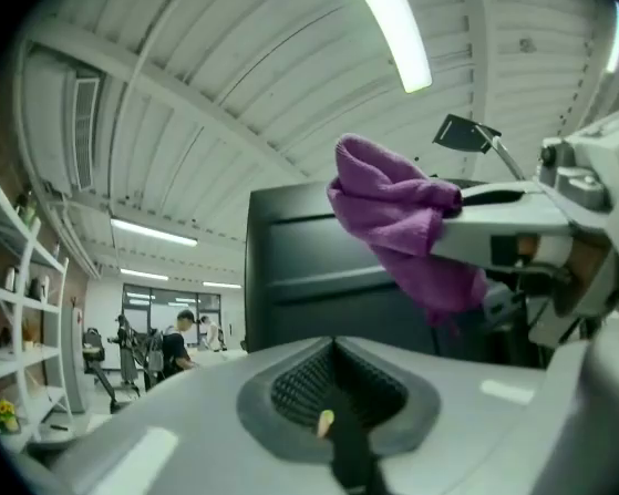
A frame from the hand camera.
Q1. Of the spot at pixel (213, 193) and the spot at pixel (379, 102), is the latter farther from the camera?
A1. no

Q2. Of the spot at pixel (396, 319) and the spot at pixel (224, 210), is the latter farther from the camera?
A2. yes

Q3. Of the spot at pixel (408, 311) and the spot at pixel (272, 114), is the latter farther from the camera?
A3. yes

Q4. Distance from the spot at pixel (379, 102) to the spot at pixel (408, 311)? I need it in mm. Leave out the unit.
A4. 1644

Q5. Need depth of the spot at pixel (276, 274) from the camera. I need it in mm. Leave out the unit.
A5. 258

